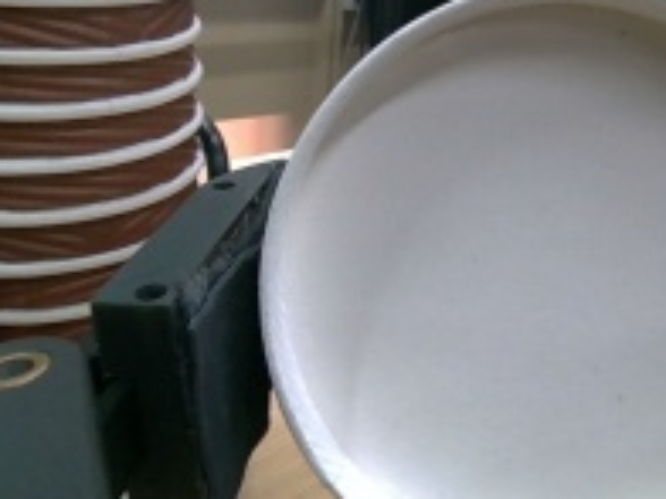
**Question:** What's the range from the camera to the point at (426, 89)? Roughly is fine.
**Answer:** 9 centimetres

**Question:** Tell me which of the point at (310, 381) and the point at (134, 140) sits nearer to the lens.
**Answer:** The point at (310, 381)

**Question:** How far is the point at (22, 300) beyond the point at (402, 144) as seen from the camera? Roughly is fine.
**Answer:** 12 centimetres

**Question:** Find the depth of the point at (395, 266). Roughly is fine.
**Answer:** 9 centimetres

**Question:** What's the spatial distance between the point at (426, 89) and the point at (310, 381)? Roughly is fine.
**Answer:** 4 centimetres

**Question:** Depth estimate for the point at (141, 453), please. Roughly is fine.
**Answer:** 8 centimetres

